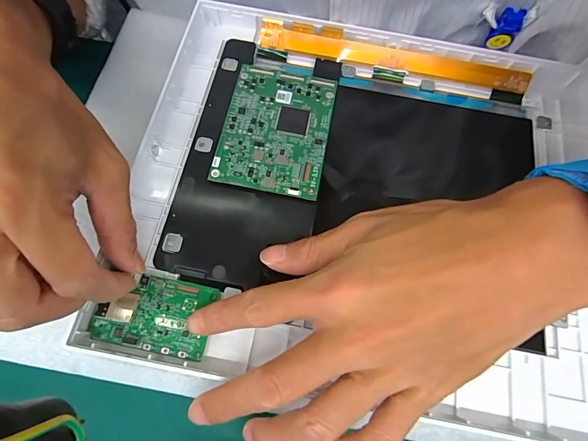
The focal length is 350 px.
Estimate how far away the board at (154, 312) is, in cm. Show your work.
Endpoints: (92, 316), (207, 341)
True span: about 6.5 cm
Span in pixels = sqrt((207 - 92)^2 + (341 - 316)^2) = 118 px
Distance = focal length * true span / span in pixels = 350 * 6.5 / 118 = 19.3 cm
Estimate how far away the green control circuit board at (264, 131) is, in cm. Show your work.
Endpoints: (283, 70), (260, 190)
True span: about 8.3 cm
Span in pixels = sqrt((283 - 260)^2 + (190 - 70)^2) = 122 px
Distance = focal length * true span / span in pixels = 350 * 8.3 / 122 = 23.8 cm
